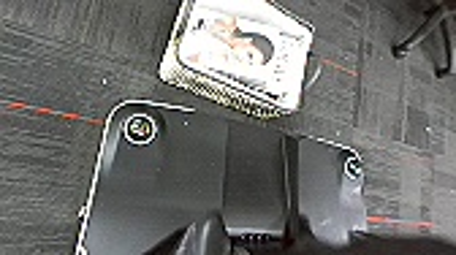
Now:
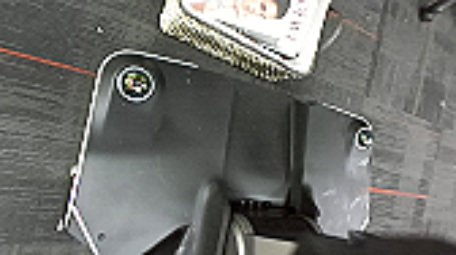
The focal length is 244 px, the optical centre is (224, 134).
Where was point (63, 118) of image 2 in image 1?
[70, 164]
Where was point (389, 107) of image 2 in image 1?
[378, 136]
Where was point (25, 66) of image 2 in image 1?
[37, 118]
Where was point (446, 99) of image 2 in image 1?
[431, 125]
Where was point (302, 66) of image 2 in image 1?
[289, 104]
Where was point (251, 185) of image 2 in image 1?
[249, 219]
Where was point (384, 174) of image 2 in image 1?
[383, 204]
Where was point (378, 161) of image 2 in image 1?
[376, 190]
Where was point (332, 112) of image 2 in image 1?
[320, 145]
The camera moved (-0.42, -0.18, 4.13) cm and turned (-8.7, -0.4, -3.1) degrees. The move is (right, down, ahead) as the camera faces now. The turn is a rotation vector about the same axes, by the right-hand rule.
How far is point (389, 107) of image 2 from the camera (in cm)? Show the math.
Match in image 1: (378, 136)
Lens distortion: small
Corrected for the turn = (378, 136) rotated by (8.7, 0.4, 3.1) degrees = (382, 107)
Disparity in x = 382 − 389 = -7 px, too small to triangulate
Depth by eye ≈ 107.3 cm
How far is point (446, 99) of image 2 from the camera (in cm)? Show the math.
Match in image 1: (431, 125)
Lens distortion: small
Corrected for the turn = (431, 125) rotated by (8.7, 0.4, 3.1) degrees = (438, 99)
Disparity in x = 438 − 446 = -8 px, too small to triangulate
Depth by eye ≈ 125.7 cm
